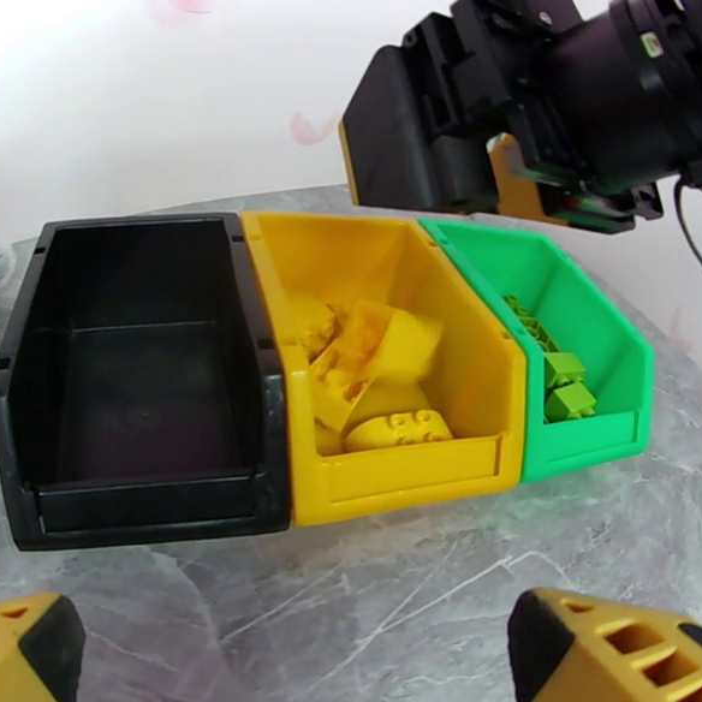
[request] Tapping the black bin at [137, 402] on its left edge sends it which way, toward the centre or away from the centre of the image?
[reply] toward the centre
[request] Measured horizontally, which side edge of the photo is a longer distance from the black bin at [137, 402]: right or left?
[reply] right
